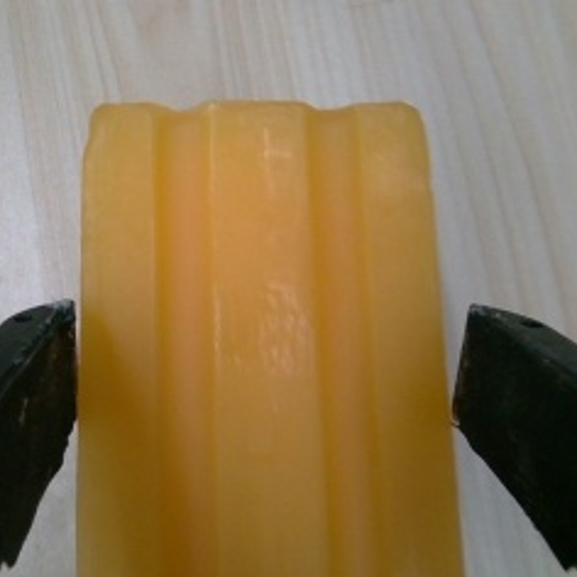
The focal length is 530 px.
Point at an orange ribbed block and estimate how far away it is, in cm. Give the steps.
Location: (267, 480)
Opposite edges: (81, 344), (441, 344)
Size in the image = 441 − 81 = 360 px
Physical size ≈ 6.4 cm
Depth = focal length × physical size / size in the image = 530 × 6.4 / 360 = 9.4 cm
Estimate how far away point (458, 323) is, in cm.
19.0
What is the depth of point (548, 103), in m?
0.205
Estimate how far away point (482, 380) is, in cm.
8.9
